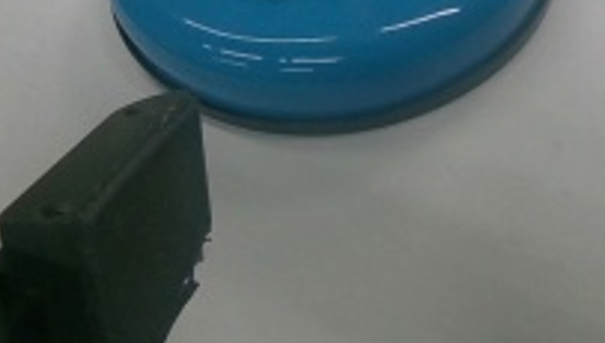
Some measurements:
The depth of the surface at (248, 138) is 0.18 m.
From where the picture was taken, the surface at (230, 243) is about 0.17 m away.
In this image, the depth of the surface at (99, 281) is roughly 0.07 m.
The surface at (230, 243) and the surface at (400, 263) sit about 0.04 m from each other.
